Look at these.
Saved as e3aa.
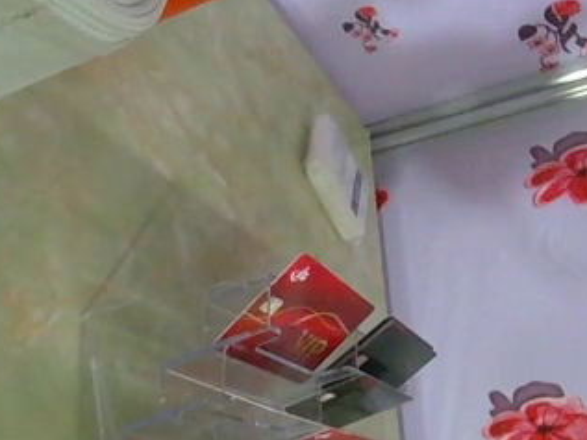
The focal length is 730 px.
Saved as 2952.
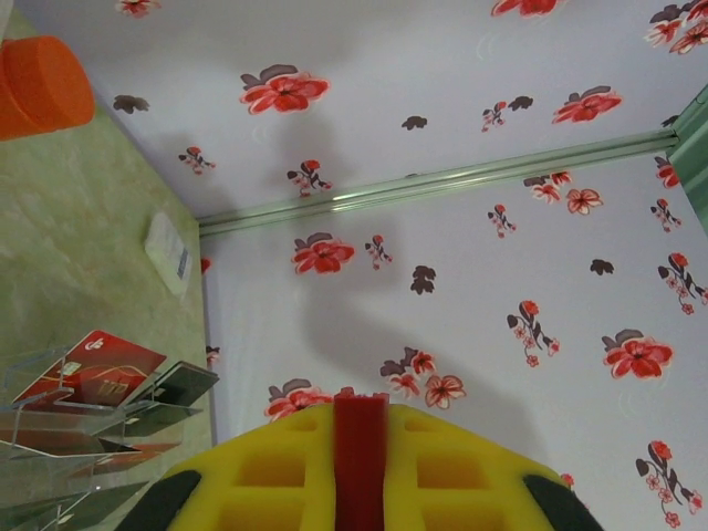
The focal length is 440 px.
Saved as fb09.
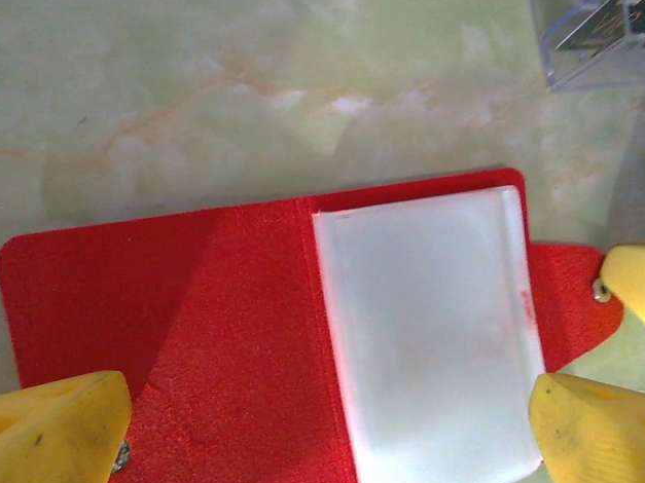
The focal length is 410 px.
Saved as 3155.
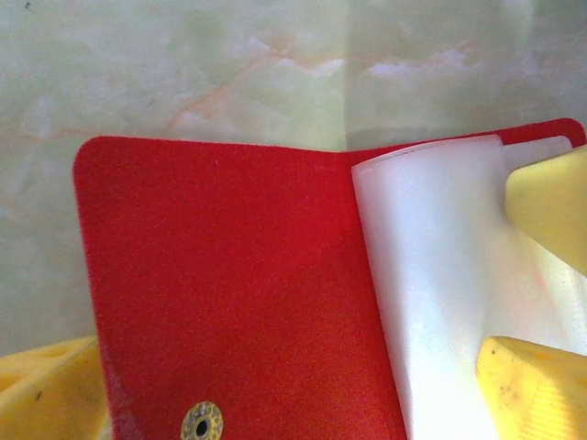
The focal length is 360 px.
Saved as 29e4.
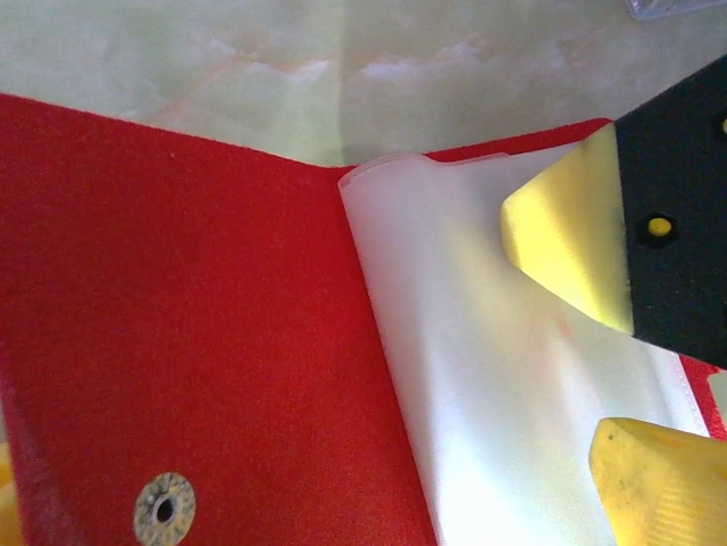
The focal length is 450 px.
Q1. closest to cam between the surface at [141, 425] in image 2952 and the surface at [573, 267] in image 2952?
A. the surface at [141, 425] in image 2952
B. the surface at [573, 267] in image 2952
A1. A. the surface at [141, 425] in image 2952

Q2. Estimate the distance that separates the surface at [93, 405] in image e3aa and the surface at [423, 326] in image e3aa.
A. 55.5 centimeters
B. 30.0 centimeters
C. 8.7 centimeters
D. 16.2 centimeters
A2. A. 55.5 centimeters

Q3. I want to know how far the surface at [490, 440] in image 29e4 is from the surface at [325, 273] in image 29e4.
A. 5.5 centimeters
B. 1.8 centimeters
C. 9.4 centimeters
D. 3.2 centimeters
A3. A. 5.5 centimeters

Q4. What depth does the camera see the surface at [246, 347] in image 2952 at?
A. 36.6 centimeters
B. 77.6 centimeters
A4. B. 77.6 centimeters

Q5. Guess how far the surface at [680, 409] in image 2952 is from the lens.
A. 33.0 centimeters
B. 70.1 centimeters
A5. B. 70.1 centimeters

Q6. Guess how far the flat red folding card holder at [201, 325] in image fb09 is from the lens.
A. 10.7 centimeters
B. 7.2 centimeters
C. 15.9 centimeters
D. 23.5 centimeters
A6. A. 10.7 centimeters

